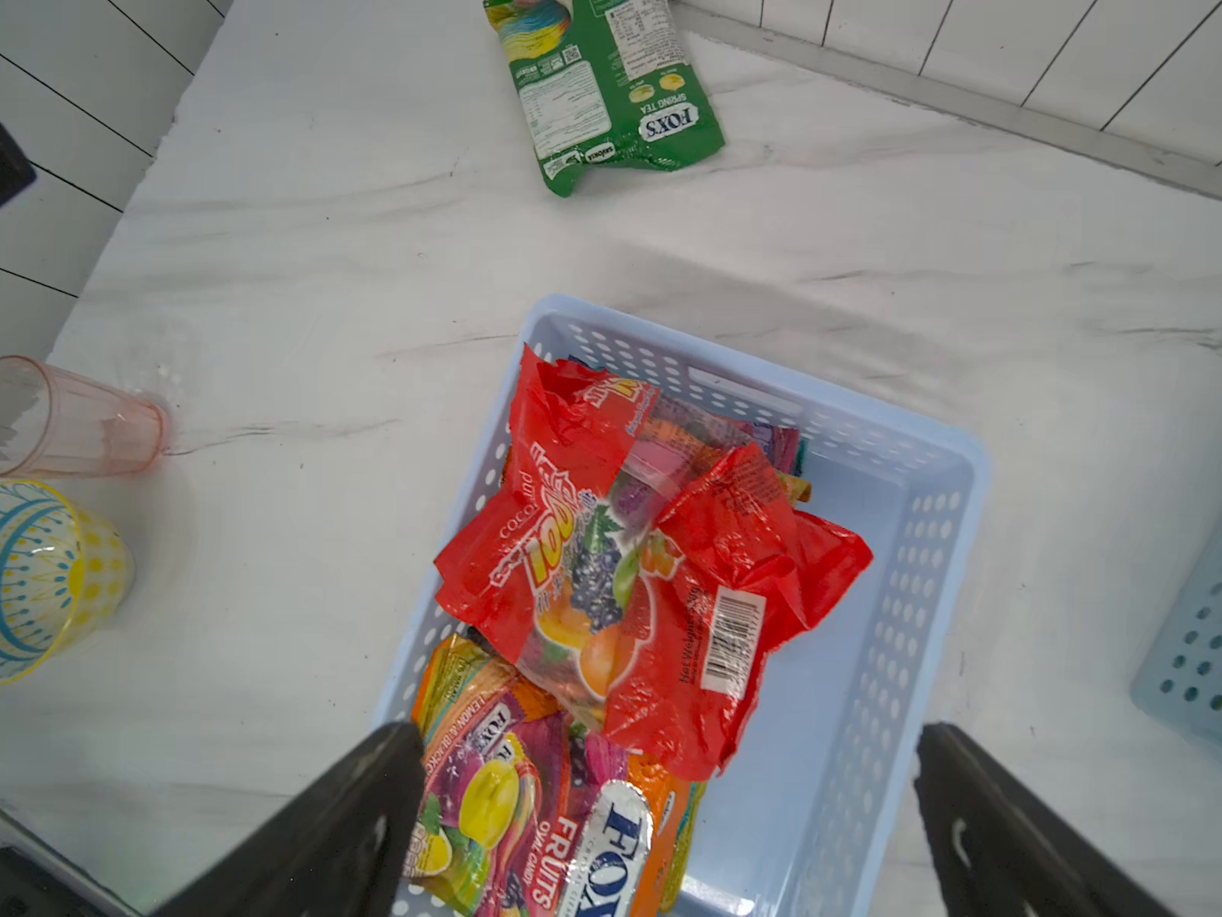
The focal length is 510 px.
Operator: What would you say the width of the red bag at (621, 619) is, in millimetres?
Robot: 152 millimetres
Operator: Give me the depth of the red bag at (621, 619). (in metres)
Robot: 0.223 metres
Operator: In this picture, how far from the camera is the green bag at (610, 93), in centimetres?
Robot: 37.4 centimetres
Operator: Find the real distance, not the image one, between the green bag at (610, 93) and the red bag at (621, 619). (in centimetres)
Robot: 34.8 centimetres
